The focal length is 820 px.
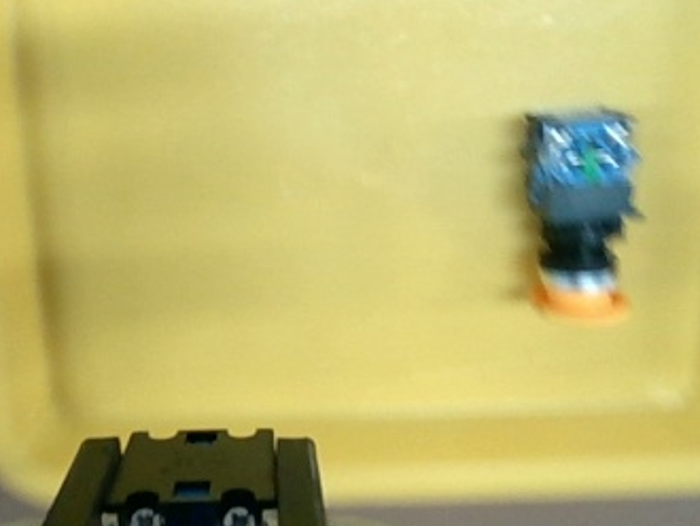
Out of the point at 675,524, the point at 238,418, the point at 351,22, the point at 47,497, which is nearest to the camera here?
the point at 351,22

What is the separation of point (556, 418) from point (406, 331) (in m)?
0.077

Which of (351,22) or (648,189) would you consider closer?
(351,22)

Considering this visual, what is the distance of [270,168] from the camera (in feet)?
1.096

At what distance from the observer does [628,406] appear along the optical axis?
38.4cm

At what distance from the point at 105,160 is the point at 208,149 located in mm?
43

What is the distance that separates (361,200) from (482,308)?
0.071 m

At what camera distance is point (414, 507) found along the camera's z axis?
39.3 centimetres

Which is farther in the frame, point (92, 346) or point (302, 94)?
point (92, 346)

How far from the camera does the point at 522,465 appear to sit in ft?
1.183

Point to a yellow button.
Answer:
[582, 302]

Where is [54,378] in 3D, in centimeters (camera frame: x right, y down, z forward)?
(-13.1, 5.1, 35.7)

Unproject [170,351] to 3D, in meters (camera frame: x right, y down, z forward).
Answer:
(-0.079, 0.038, 0.358)

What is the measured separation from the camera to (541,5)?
1.055ft

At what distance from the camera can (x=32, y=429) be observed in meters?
0.347

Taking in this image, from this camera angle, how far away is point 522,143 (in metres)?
0.340

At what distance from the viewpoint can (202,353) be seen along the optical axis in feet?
1.179

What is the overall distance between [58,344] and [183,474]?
23.3cm
